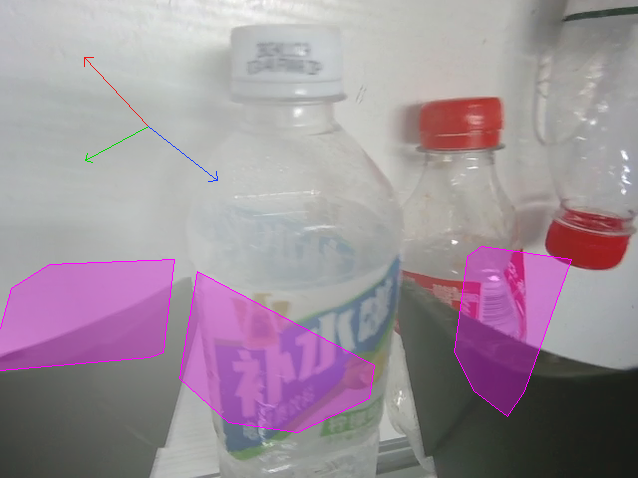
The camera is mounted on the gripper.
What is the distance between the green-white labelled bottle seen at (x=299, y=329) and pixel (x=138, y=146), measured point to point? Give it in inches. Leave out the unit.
3.2

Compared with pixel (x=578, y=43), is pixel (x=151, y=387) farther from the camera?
no

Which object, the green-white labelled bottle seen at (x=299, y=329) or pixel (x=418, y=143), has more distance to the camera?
pixel (x=418, y=143)

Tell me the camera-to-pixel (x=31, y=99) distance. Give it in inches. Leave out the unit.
4.5

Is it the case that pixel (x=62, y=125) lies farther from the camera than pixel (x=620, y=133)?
no

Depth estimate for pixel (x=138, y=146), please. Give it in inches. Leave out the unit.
5.1

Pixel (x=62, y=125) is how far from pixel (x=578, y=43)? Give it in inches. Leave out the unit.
8.1

